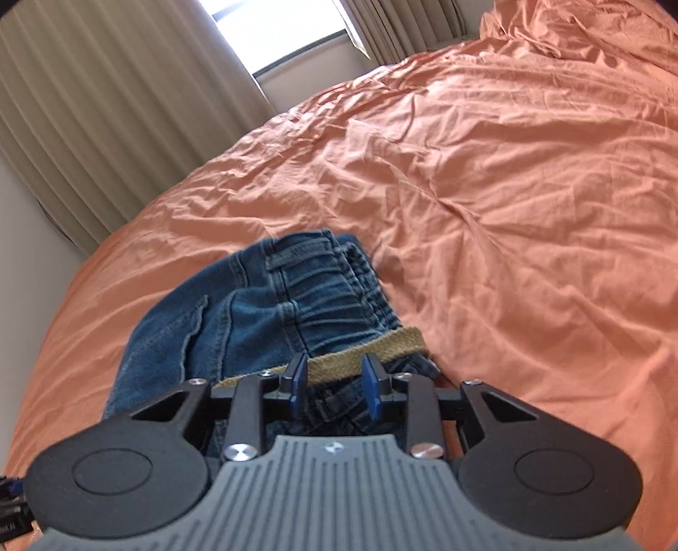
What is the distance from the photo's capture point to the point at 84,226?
1413 mm

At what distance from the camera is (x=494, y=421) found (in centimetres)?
6.3

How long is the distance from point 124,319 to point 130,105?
137.5cm

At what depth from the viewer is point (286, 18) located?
1276 millimetres

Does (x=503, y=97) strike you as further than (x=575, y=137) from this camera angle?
Yes

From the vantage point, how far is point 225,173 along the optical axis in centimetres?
68.8

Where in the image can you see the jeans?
(262,313)

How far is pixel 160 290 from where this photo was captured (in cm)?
44.0

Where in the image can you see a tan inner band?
(382, 347)

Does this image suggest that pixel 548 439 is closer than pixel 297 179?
Yes

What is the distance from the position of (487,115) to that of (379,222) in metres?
0.252

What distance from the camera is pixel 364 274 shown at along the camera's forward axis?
0.256 metres

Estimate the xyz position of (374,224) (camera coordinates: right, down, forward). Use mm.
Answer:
(40, -61, 320)

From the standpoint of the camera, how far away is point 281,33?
1324 millimetres

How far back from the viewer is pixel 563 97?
0.318 m

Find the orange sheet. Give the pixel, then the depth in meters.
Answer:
(509, 212), 0.246 meters

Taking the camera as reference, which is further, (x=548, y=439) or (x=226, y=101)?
(x=226, y=101)

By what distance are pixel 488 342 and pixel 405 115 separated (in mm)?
452

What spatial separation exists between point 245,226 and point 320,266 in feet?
0.751

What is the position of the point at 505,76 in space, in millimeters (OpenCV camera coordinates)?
(313, -382, 425)
